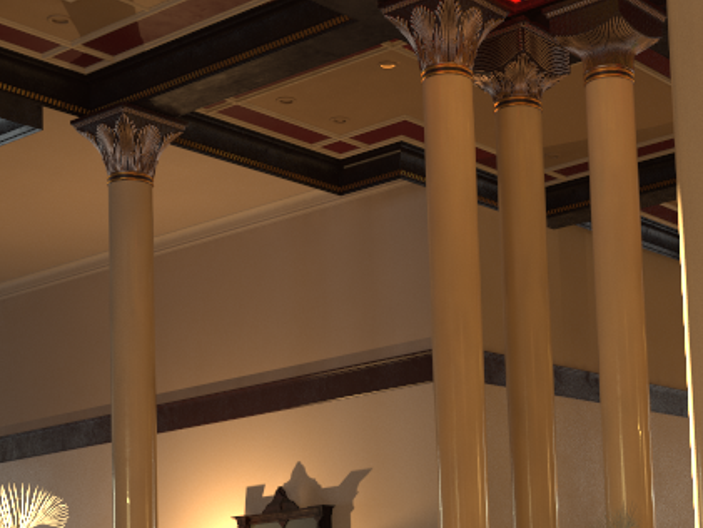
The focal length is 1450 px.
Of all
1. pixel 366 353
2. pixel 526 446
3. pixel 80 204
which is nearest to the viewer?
pixel 526 446

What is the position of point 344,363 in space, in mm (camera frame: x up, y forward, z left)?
(-1055, 15692, 46)

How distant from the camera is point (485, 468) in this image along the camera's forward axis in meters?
9.85

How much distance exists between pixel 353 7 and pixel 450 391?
287 cm

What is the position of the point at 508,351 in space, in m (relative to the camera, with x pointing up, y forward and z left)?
(-0.63, 10.69, -1.15)

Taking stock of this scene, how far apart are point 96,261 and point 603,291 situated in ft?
32.4

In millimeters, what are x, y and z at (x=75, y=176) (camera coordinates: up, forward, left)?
(832, 15839, 2728)

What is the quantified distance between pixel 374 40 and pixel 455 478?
11.6 ft

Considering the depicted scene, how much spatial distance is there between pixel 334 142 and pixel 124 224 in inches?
105

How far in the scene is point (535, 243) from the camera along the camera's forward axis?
35.5 ft

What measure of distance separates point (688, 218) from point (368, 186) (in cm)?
1161

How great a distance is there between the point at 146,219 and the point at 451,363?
12.3 ft

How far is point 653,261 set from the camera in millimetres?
17928

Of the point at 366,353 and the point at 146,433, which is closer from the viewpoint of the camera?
the point at 146,433

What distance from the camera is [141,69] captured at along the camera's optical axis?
12.6 m

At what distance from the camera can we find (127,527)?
1202cm

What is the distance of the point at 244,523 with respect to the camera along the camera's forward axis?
1612 centimetres

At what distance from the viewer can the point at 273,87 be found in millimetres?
13129

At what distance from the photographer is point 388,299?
50.6 ft

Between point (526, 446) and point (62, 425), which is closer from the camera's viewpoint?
point (526, 446)

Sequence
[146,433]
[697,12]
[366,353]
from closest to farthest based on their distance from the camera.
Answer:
[697,12] < [146,433] < [366,353]

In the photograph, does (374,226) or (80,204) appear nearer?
(374,226)

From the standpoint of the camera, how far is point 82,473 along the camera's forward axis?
60.4 feet
